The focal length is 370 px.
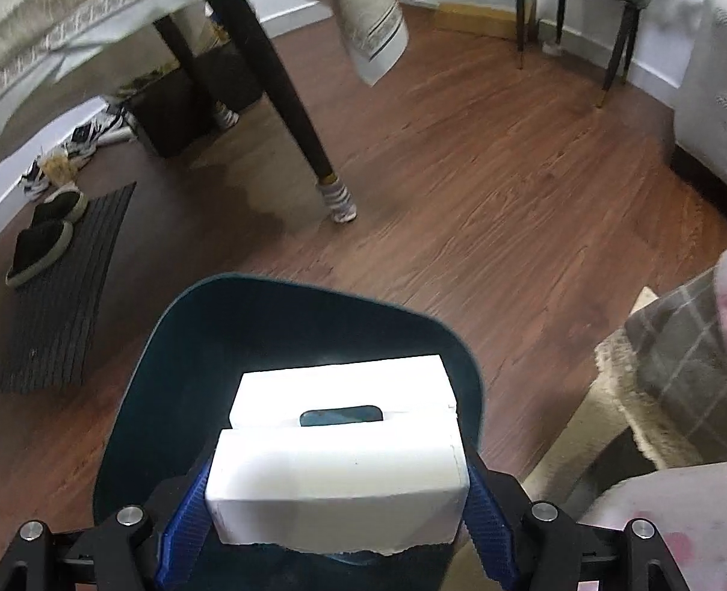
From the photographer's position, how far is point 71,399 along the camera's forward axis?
20.17 inches

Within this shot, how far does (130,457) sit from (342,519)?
0.665 feet

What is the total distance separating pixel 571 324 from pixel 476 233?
0.709 feet

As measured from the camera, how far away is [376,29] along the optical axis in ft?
1.020

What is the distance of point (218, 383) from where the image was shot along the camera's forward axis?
308 mm

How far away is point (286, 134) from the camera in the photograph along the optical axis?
830 mm

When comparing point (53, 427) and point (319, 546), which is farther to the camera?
point (53, 427)

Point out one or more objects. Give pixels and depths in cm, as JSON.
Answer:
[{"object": "ribbed grey mat", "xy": [66, 296], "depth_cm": 64.3}, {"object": "white cardboard box", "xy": [337, 477], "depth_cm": 8.8}]

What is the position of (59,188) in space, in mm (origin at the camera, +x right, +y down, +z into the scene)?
(-1017, -411, 911)

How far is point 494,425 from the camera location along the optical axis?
438mm

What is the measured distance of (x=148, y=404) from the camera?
8.81 inches

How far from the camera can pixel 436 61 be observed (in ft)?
3.316

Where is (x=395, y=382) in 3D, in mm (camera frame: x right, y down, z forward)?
(11, 29, 122)

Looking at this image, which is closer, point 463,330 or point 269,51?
point 269,51

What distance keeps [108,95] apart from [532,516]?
1070mm

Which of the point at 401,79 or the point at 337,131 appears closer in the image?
the point at 337,131

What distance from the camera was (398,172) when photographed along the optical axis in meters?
0.705

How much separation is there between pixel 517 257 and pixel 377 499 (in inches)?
22.12
